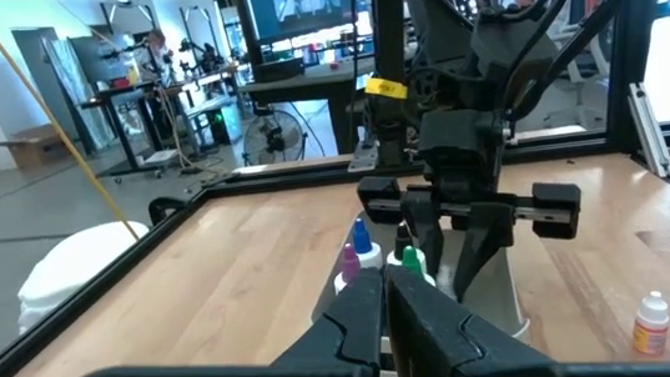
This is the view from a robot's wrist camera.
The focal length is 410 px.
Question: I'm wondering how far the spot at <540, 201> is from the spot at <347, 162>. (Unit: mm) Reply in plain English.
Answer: ~529 millimeters

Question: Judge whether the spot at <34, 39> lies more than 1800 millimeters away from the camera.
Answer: Yes

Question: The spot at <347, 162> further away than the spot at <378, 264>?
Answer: Yes

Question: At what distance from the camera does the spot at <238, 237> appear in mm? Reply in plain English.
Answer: Depth: 609 millimeters.

